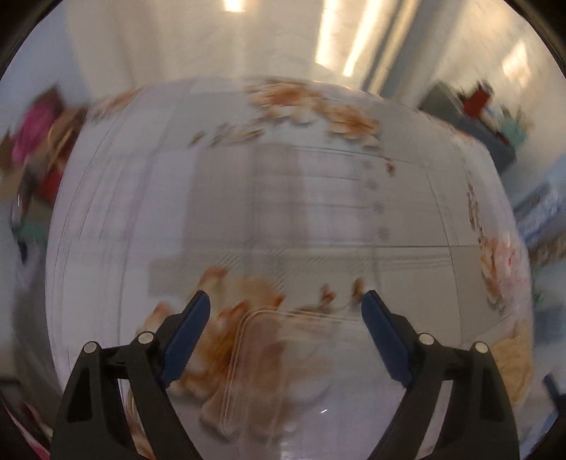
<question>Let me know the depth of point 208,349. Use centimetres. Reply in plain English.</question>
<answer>In camera coordinates, point 208,349 has a depth of 12.0 cm.</answer>
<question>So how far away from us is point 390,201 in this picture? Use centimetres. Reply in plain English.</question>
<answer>The camera sees point 390,201 at a depth of 18.0 cm.</answer>
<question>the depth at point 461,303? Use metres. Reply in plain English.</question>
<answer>Point 461,303 appears at a camera distance of 0.150 m.</answer>
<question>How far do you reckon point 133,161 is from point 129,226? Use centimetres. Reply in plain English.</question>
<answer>The actual distance between point 133,161 and point 129,226 is close to 7.4 cm.</answer>
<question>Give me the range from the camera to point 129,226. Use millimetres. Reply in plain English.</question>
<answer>Point 129,226 lies at roughly 144 mm from the camera.</answer>
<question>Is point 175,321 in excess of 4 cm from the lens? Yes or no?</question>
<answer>yes</answer>
